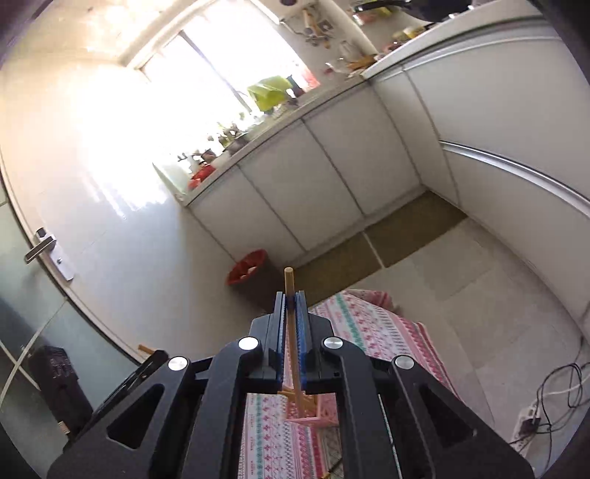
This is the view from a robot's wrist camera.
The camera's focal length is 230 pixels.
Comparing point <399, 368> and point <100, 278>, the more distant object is point <100, 278>.
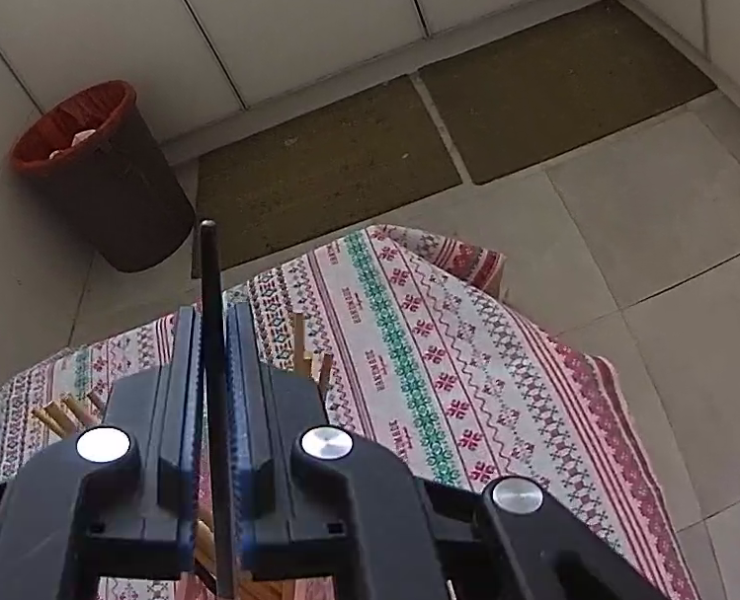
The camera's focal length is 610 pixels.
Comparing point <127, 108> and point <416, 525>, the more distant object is point <127, 108>.
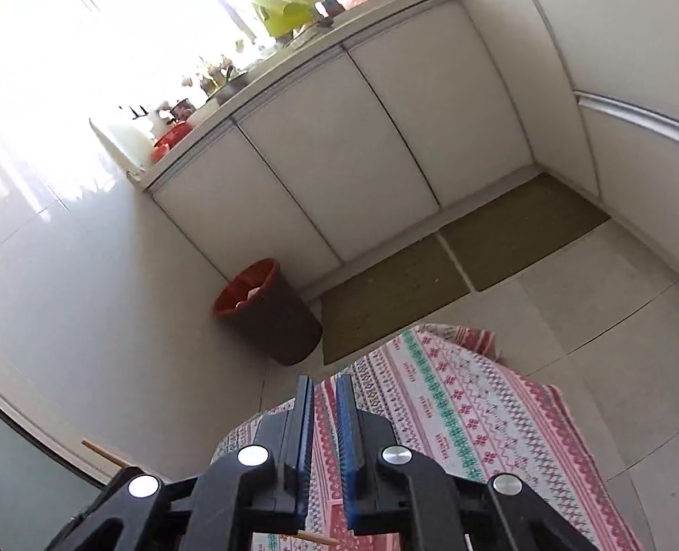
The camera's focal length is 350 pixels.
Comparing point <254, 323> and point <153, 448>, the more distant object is point <254, 323>.
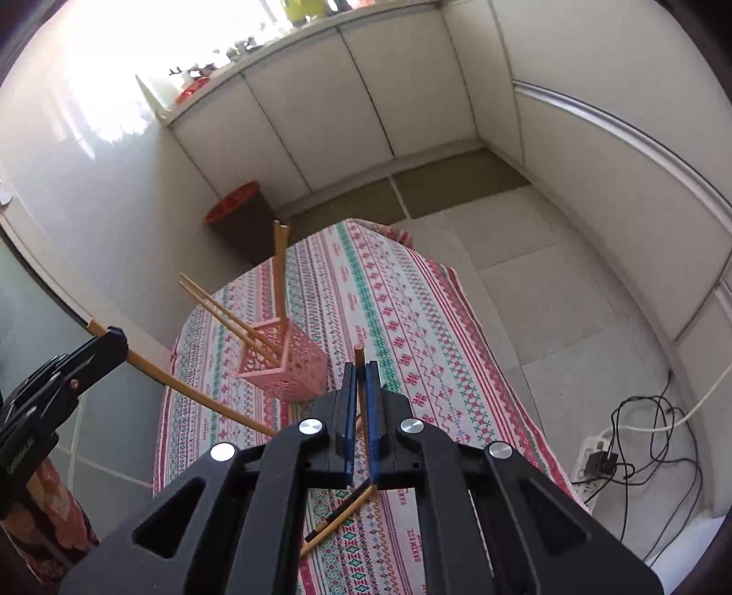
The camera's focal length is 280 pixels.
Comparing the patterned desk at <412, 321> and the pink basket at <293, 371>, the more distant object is the patterned desk.
